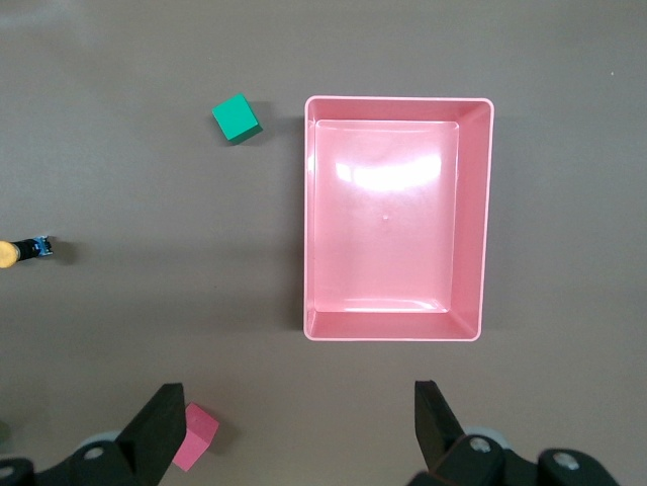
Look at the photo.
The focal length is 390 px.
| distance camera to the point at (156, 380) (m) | 0.64 |
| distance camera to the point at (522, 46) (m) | 0.58 |
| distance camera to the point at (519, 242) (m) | 0.61 |
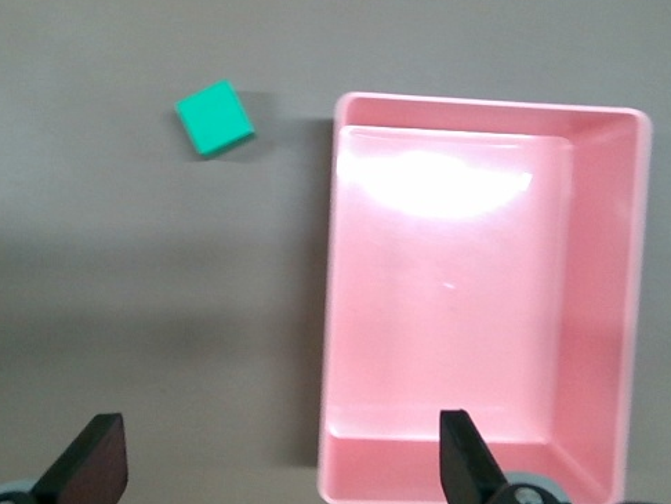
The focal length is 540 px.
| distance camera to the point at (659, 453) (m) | 0.55 |
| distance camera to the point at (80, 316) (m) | 0.49 |
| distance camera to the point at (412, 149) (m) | 0.50 |
